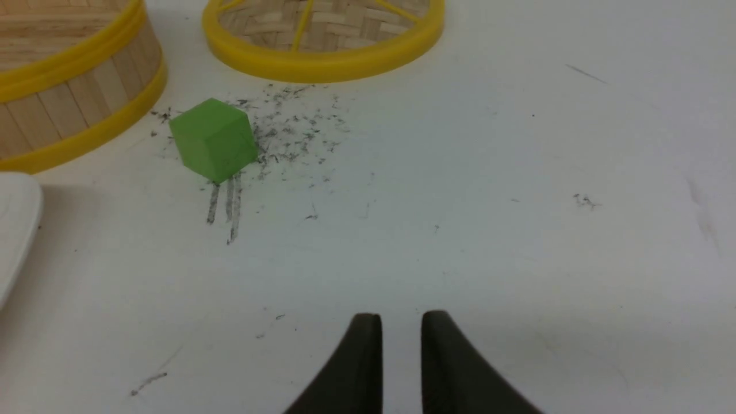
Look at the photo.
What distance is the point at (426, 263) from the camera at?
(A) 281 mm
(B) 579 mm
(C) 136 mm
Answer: (A) 281 mm
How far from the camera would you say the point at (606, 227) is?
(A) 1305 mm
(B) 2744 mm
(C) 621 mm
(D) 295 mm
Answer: (D) 295 mm
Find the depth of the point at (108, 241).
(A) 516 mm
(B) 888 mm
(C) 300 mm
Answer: (C) 300 mm
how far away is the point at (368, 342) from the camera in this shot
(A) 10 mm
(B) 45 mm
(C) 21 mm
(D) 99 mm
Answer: (D) 99 mm
